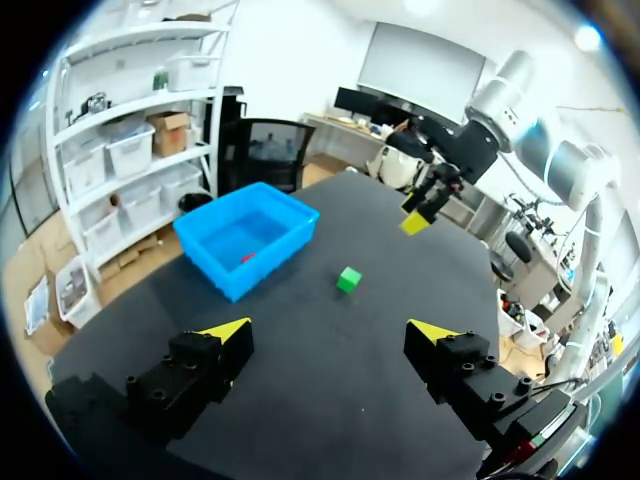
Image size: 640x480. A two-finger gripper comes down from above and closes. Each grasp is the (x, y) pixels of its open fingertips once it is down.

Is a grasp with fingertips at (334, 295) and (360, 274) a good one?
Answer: Yes

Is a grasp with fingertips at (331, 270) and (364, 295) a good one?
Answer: Yes

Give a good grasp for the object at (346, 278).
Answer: [[335, 276], [359, 290]]

